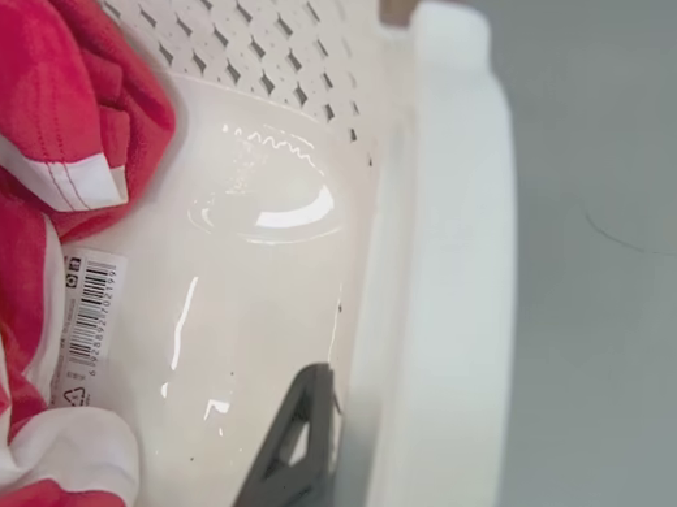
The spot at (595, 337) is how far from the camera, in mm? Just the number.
198

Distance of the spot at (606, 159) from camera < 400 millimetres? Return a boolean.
True

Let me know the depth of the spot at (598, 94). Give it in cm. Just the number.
20.2

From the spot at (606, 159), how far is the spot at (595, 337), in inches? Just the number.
2.2

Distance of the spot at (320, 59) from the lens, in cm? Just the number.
15.7

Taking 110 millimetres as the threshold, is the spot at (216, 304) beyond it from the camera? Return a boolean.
True

